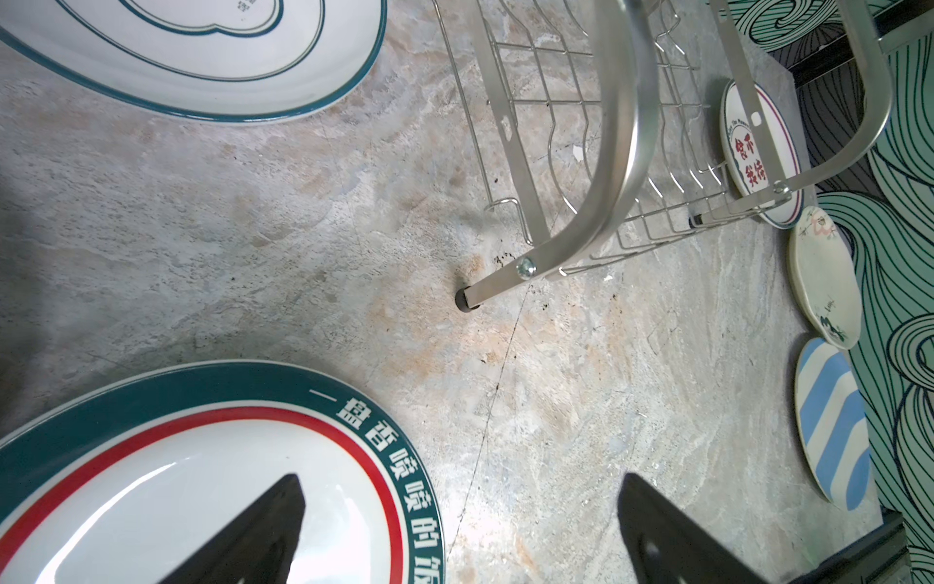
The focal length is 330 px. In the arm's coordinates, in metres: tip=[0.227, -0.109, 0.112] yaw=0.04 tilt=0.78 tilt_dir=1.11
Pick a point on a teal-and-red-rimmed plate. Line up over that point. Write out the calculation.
Teal-and-red-rimmed plate: pixel (128, 475)
Spot straight below the gripper: (386, 437)
Error right in the picture ≈ -0.105 m
Error up in the picture ≈ -0.009 m
Picture right, in the arm's axes = (cos(yaw), sin(yaw)) = (cos(0.04), sin(0.04)) = (0.999, 0.040)
Picture up, in the arm's axes = (-sin(yaw), cos(yaw)) = (-0.040, 0.999)
Move = error right × picture right + error up × picture up = -0.105 × (0.999, 0.040) + (-0.009) × (-0.040, 0.999) = (-0.105, -0.013) m
Target = tip + move = (0.227, -0.109) + (-0.105, -0.013) = (0.122, -0.122) m
Length of the move = √((-0.105)² + (-0.013)²) = 0.106 m
Already lined up (within 0.02 m)? 0.106 ≥ 0.02, so no
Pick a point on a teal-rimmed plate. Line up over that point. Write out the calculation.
Teal-rimmed plate: pixel (209, 59)
Spot straight below the gripper: (386, 437)
Error right in the picture ≈ -0.099 m
Error up in the picture ≈ 0.184 m
Picture right, in the arm's axes = (cos(yaw), sin(yaw)) = (cos(0.04), sin(0.04)) = (0.999, 0.040)
Picture up, in the arm's axes = (-sin(yaw), cos(yaw)) = (-0.040, 0.999)
Move = error right × picture right + error up × picture up = -0.099 × (0.999, 0.040) + 0.184 × (-0.040, 0.999) = (-0.106, 0.180) m
Target = tip + move = (0.227, -0.109) + (-0.106, 0.180) = (0.121, 0.071) m
Length of the move = √((-0.106)² + 0.180²) = 0.209 m
Already lined up (within 0.02 m)? 0.209 ≥ 0.02, so no
